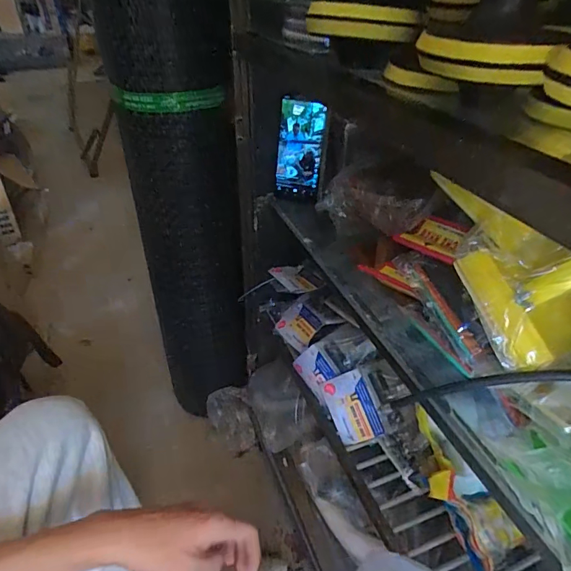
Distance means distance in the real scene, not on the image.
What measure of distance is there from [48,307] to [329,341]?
1.27 meters

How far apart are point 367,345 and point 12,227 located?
1.67 m

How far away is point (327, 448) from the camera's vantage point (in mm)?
707

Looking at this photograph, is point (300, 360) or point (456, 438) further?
point (300, 360)

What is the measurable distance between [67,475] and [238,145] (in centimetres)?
51.6

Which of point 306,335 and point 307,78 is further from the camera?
point 306,335

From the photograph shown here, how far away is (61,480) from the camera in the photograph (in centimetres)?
44.4

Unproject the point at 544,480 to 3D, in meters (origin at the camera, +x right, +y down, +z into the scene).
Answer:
(0.185, 0.139, 0.303)

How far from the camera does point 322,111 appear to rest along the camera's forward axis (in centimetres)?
65.0

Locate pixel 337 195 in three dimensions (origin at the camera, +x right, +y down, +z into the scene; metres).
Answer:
(0.066, -0.115, 0.544)

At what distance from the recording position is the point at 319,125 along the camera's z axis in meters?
0.66

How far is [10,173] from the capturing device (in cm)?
176.6

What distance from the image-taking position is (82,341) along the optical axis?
1.49m

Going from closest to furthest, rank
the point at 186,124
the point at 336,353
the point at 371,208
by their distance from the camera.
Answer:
1. the point at 371,208
2. the point at 336,353
3. the point at 186,124

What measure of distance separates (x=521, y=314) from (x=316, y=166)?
0.44m

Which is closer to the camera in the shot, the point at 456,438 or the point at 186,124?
the point at 456,438

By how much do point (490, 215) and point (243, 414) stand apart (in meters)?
0.90

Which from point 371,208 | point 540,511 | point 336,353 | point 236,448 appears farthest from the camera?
point 236,448

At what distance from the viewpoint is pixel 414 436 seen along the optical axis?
60.2 centimetres

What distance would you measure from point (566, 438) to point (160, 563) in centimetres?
35.0

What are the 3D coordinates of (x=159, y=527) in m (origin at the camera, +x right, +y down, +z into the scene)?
(-0.116, 0.222, 0.390)

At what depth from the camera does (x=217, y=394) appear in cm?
110.8

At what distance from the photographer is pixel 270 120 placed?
0.68m
